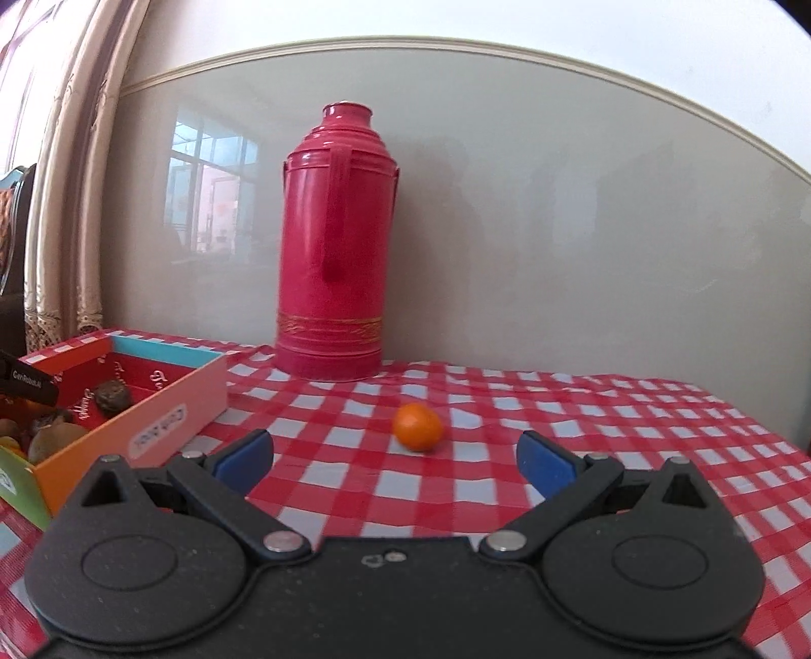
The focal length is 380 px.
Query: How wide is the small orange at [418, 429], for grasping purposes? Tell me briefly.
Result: Measured across, the small orange at [418, 429] comes to 0.042m.
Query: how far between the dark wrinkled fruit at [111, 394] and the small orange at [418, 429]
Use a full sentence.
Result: The Euclidean distance from the dark wrinkled fruit at [111, 394] to the small orange at [418, 429] measures 0.284m.
